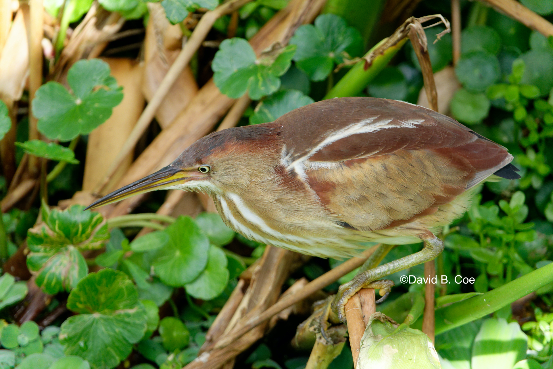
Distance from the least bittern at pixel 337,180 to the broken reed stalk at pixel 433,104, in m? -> My estimate is 0.094 metres.
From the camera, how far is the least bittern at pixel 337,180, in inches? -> Depth: 14.4 inches.
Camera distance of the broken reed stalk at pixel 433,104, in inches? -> It's roughly 16.6 inches from the lens.
